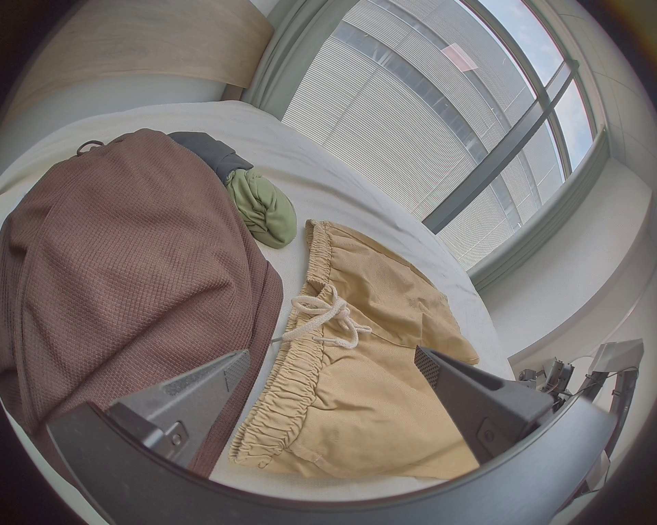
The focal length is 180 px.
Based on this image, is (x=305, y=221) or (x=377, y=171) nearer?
(x=305, y=221)

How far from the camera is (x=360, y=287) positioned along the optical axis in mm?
228

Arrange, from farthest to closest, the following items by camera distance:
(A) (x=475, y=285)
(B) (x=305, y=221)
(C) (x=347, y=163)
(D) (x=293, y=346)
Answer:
(A) (x=475, y=285) > (C) (x=347, y=163) > (B) (x=305, y=221) > (D) (x=293, y=346)

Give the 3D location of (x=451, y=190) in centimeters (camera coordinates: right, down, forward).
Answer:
(97.3, -57.0, 116.4)

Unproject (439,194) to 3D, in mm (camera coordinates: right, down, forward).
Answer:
(874, -538, 1198)

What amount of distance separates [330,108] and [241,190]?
3.519 ft

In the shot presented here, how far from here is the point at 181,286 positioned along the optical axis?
3.77 inches

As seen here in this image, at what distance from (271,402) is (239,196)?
221mm

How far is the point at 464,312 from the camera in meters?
0.53

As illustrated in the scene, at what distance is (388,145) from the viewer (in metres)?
1.00

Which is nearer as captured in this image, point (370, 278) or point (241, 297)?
point (241, 297)

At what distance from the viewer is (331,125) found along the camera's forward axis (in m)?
0.93

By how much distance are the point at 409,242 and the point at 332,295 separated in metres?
0.54

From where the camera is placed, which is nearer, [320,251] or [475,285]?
[320,251]

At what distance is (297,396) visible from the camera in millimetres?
106

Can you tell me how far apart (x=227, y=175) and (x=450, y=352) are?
1.479 ft

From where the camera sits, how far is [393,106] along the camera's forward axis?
827 millimetres

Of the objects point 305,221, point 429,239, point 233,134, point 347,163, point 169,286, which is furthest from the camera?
point 347,163

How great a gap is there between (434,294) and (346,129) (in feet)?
3.52

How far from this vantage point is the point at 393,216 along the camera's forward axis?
71.0 centimetres

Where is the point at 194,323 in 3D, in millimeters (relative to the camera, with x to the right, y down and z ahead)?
(-92, 43, 102)

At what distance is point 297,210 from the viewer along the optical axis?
0.31m

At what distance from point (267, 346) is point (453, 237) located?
5.481ft
